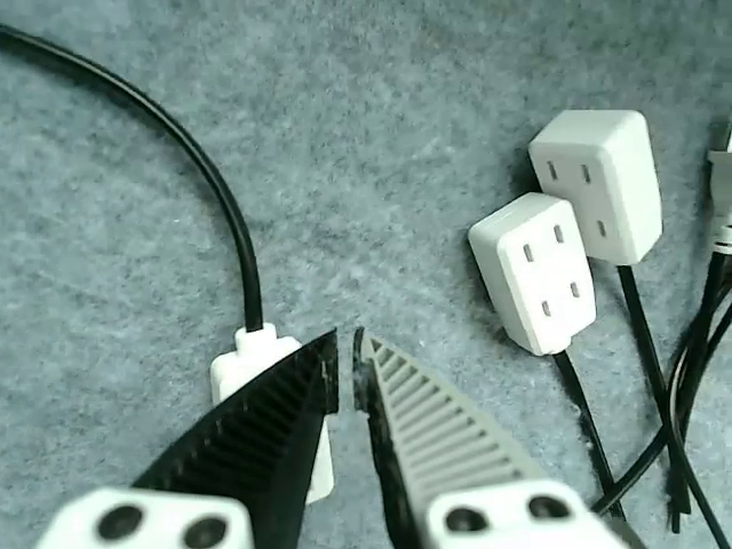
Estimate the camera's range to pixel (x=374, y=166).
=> It's about 16.3 centimetres away.
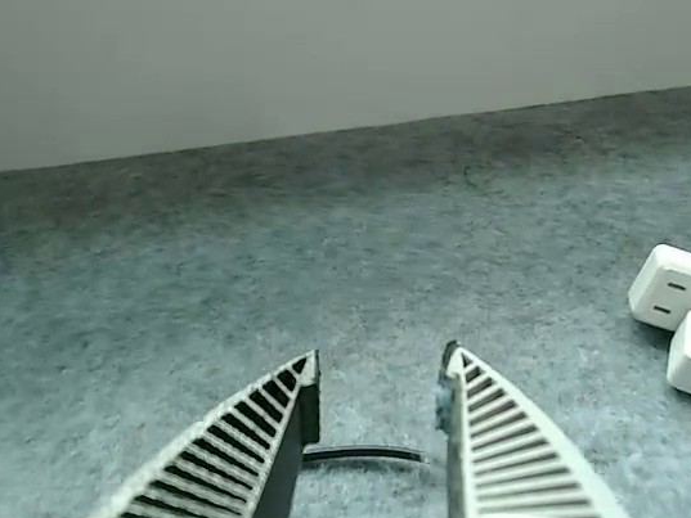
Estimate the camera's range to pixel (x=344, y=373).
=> It's about 23.2 centimetres away.
